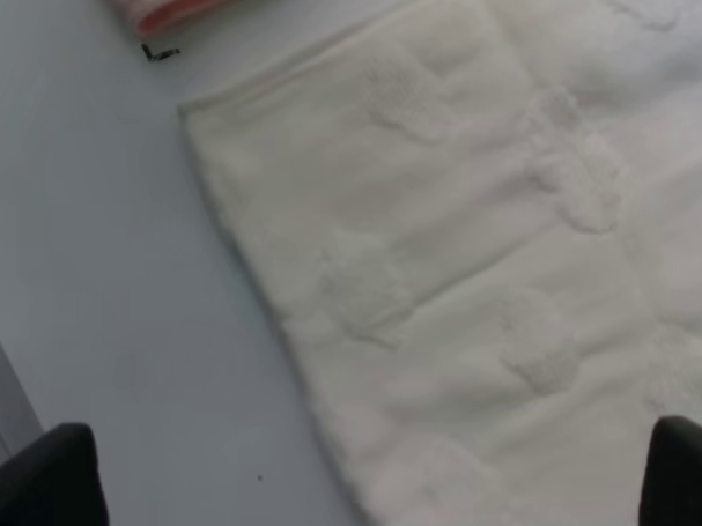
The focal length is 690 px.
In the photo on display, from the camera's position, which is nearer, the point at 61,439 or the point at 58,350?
the point at 61,439

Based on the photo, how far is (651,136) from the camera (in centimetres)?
25.1

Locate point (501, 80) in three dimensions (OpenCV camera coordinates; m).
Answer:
(0.054, -0.066, 0.254)

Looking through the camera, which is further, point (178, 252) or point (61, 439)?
point (178, 252)

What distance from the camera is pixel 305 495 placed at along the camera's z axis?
0.25m

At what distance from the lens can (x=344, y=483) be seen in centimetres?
25.2

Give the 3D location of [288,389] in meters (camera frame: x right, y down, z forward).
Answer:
(-0.023, 0.046, 0.254)

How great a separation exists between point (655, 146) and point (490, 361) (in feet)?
0.32

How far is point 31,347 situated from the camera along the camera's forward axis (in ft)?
0.85

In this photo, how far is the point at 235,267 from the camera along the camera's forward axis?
0.26 meters

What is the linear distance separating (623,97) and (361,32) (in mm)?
97

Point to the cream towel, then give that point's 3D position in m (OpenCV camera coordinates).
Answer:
(475,249), at (0.045, -0.005, 0.253)

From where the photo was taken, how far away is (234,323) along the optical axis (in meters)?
0.26

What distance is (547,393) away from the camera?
0.819ft

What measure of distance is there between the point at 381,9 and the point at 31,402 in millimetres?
193

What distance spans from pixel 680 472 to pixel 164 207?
0.20 metres

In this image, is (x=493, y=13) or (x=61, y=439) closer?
(x=61, y=439)

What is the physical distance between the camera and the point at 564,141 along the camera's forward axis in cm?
25.2
